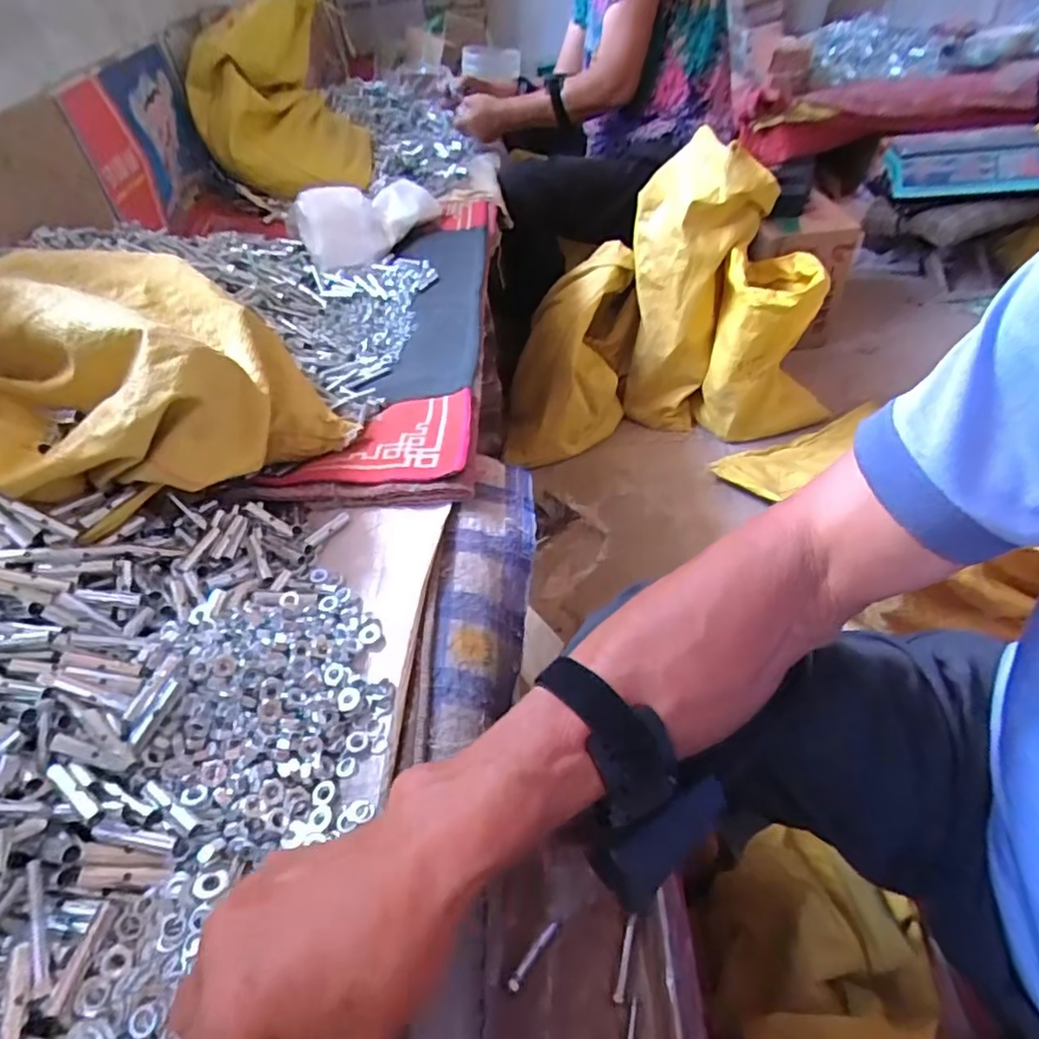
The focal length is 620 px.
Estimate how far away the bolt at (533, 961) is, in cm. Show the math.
Endpoints: (557, 921), (508, 992)
True size ≈ 6.0 cm
Apparent size = √((557 − 508)² + (992 − 921)²) = 86 px
Depth = focal length × true size / apparent size = 620 × 6.0 / 86 = 43.3 cm
